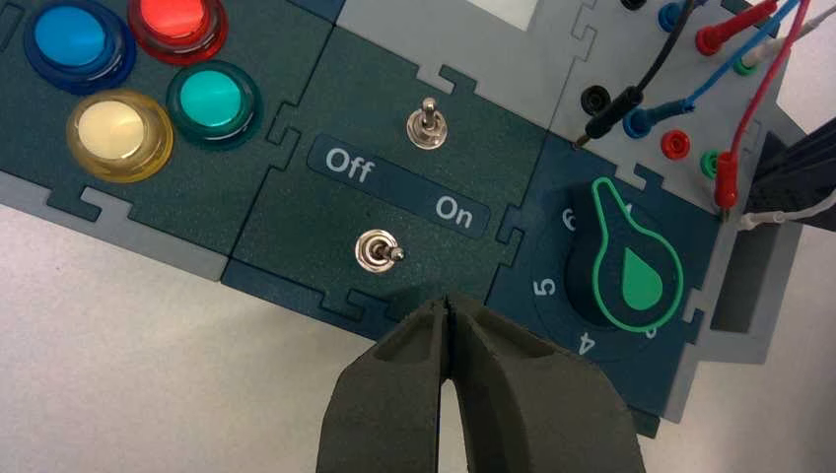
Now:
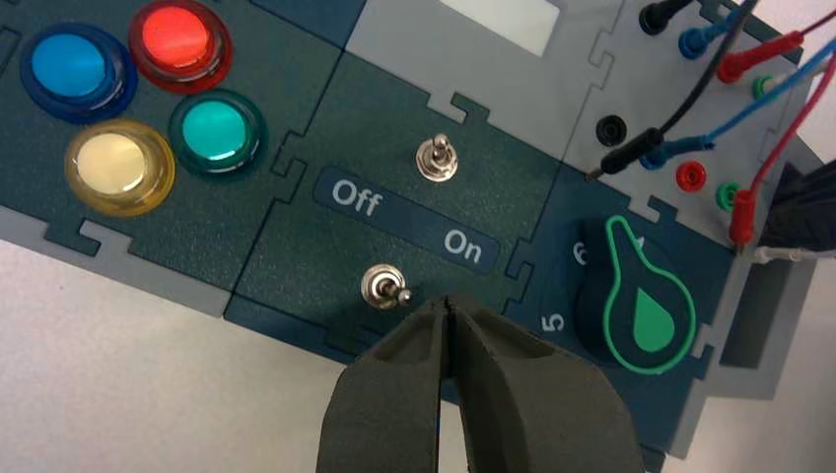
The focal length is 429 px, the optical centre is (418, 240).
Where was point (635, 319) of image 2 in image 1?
[624, 278]
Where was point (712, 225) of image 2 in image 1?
[697, 192]
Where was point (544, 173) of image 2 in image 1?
[532, 142]
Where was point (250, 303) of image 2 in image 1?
[247, 267]
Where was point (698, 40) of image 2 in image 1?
[677, 14]
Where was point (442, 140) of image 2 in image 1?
[430, 105]
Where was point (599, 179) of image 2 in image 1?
[585, 147]
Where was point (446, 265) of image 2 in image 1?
[438, 230]
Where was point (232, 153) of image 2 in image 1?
[228, 121]
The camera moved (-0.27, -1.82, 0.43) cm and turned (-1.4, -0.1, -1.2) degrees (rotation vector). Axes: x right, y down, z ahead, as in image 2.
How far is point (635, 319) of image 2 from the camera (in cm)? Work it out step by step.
Same point in image 1: (624, 278)
Lens distortion: small
Corrected for the turn = (624, 278) rotated by (1.4, 0.1, 1.2) degrees = (624, 272)
Disparity in y = 272 − 319 = -47 px
Pixels from centre = 272 − 240 = 32 px
Depth = (focal length × move down − pixels from centre × move ahead) ÷ disparity = (429 × (-1.82) − 32 × 0.43) ÷ (-47) = (-780.78 − 13.76) ÷ (-47) = -794.54 ÷ (-47) = 16.9 cm
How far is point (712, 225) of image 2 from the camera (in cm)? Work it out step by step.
Same point in image 1: (697, 192)
Lens distortion: small
Corrected for the turn = (697, 192) rotated by (1.4, 0.1, 1.2) degrees = (700, 187)
Disparity in y = 187 − 225 = -38 px
Pixels from centre = 187 − 240 = -53 px
Depth = (focal length × move down − pixels from centre × move ahead) ÷ disparity = (429 × (-1.82) − (-53) × 0.43) ÷ (-38) = (-780.78 − (-22.79)) ÷ (-38) = -757.99 ÷ (-38) = 19.9 cm
